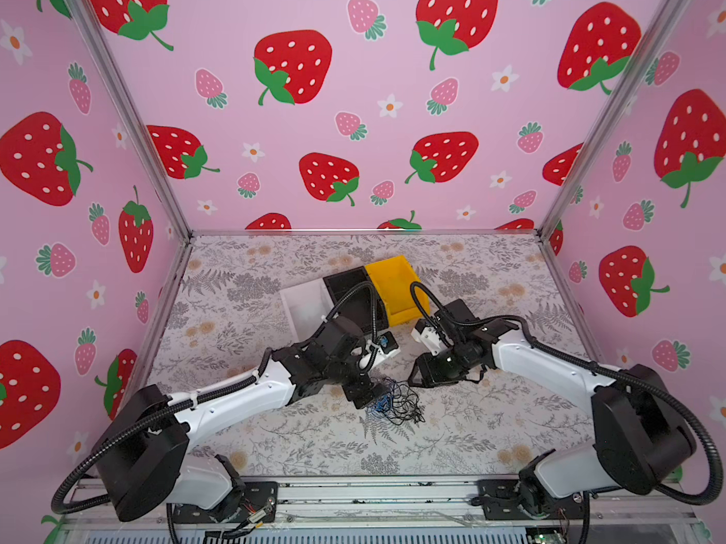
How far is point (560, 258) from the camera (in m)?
1.206
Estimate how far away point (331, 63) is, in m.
0.874
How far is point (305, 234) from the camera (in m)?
1.231
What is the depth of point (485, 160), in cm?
108.5
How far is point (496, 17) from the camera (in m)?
0.803
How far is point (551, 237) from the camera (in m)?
1.252
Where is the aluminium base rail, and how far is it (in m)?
(382, 515), 0.741 m
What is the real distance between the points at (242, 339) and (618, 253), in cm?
97.7
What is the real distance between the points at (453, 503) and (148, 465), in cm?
61.6
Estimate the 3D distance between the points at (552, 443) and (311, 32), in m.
1.048
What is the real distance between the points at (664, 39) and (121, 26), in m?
1.160
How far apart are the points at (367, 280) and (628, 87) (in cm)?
76.8
